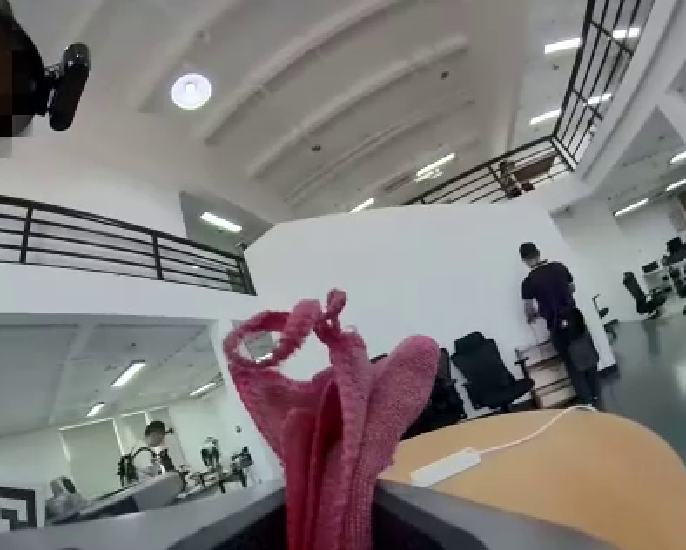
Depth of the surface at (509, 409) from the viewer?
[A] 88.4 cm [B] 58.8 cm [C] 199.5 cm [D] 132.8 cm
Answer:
[C]
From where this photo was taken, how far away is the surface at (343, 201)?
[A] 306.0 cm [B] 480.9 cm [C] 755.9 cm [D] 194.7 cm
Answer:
[C]
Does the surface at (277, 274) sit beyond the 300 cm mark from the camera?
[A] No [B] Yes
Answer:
[B]
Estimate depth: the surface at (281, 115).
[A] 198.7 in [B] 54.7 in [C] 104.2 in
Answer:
[A]
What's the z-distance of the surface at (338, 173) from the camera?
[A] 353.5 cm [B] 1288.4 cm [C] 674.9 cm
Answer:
[C]
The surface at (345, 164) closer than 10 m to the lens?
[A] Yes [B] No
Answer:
[A]
